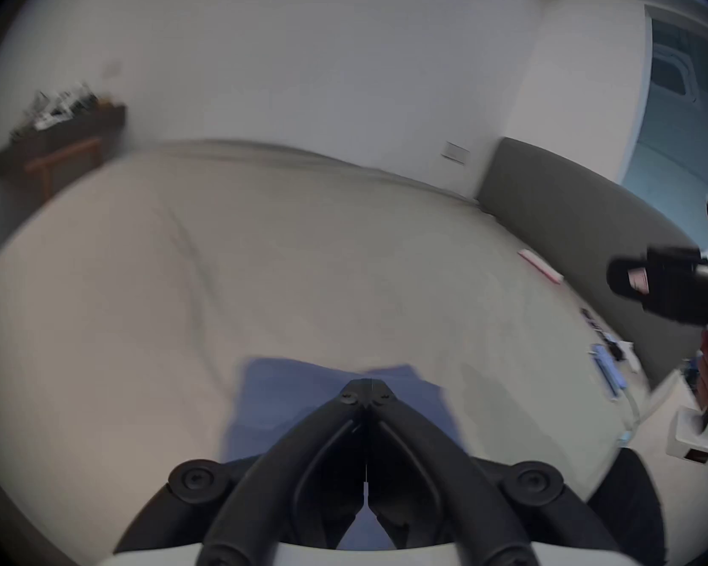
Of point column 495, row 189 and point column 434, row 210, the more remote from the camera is point column 495, row 189.
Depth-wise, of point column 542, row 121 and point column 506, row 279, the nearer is point column 506, row 279.
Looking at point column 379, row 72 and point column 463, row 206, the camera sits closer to point column 379, row 72.
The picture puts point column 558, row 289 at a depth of 31.7 in.
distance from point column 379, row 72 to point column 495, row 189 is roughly 42.5 in
